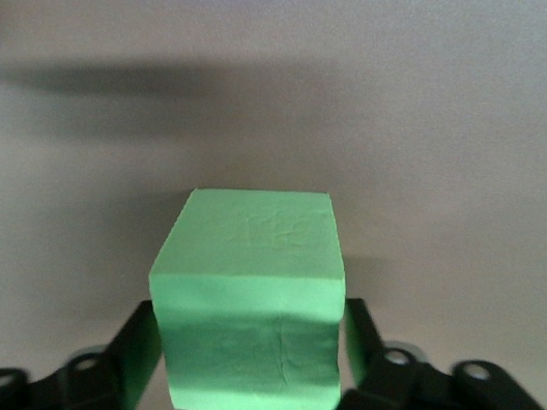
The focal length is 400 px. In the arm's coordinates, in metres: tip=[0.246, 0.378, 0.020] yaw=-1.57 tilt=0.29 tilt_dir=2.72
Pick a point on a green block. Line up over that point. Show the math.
Green block: pixel (246, 324)
Where the gripper would land: (253, 312)
Offset right in the picture: about 0.004 m
Offset up in the picture: about 0.024 m (as if seen from straight overhead; perspective puts the point's pixel below the landing spot)
Picture right, in the arm's axes = (cos(yaw), sin(yaw)) = (cos(-1.57), sin(-1.57)) = (0.001, -1.000)
Picture up, in the arm's axes = (-sin(yaw), cos(yaw)) = (1.000, 0.001)
Move = offset right * picture right + offset up * picture up = 0.004 * (0.001, -1.000) + 0.024 * (1.000, 0.001) = (0.024, -0.004) m
Goal = tip + move = (0.246, 0.378) + (0.024, -0.004) = (0.270, 0.374) m
Distance to move = sqrt(0.024^2 + (-0.004)^2) = 0.024 m
Already lined up (within 0.02 m)? 0.024 >= 0.02, so no
